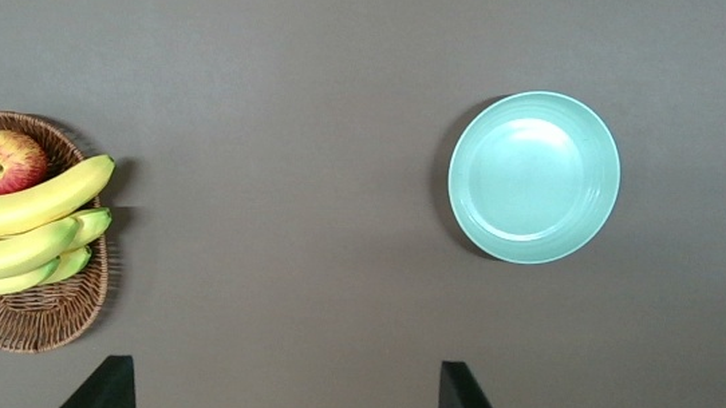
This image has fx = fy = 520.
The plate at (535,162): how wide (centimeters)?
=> 19.7 cm
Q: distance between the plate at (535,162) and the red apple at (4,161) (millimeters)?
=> 582 mm
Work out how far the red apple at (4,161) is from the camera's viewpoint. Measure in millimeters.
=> 532 mm
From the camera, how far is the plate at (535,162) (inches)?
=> 23.9 in
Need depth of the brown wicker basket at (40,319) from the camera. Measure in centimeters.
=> 61.5 cm
